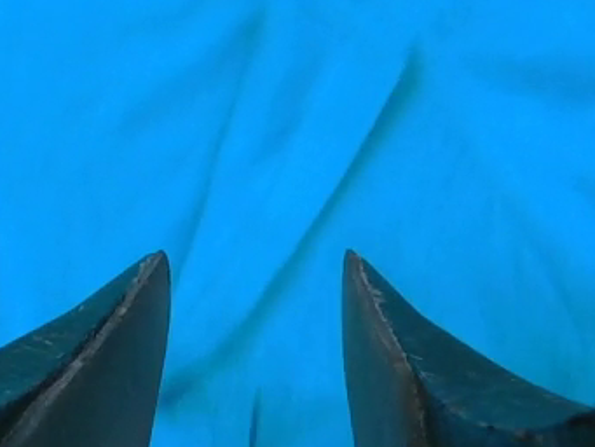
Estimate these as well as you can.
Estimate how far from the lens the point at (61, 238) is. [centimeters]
26.8 cm
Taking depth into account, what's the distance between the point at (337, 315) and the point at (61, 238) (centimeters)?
11.2 cm
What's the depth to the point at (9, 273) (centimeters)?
27.2 cm
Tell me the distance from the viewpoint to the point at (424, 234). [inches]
10.1 in
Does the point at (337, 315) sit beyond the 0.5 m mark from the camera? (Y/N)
N
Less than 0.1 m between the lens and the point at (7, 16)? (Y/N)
N
